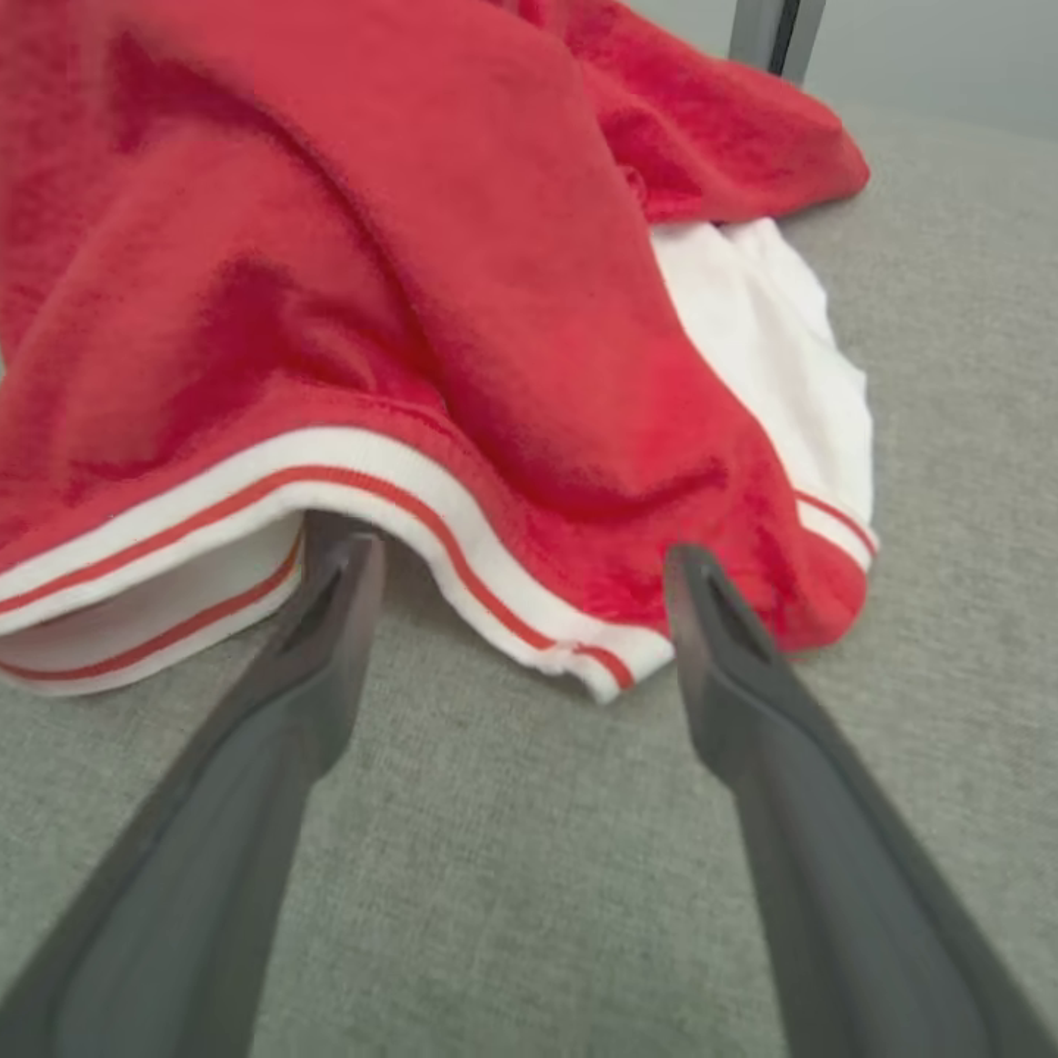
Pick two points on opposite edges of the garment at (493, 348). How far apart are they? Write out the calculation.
Physical size ≈ 18.9 cm
Endpoints: (0, 343), (834, 352)
Size in the image = sqrt((834 - 0)^2 + (352 - 343)^2) = 834 px
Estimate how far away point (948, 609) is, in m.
0.158
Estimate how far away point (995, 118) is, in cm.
53.2
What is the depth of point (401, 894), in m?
0.131
